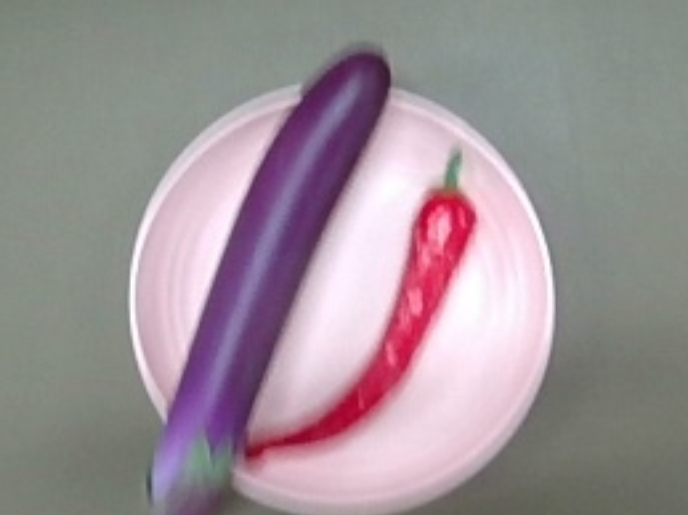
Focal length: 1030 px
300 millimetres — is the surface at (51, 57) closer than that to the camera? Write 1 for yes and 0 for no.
0
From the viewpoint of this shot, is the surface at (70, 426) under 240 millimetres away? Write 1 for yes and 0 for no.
0
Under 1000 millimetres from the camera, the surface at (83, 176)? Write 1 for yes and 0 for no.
1
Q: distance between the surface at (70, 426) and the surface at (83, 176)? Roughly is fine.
123 millimetres
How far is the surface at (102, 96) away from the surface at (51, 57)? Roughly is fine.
31 millimetres
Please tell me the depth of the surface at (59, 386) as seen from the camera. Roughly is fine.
509 millimetres
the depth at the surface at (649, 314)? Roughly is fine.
493 millimetres
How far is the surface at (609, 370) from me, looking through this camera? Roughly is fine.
494 millimetres
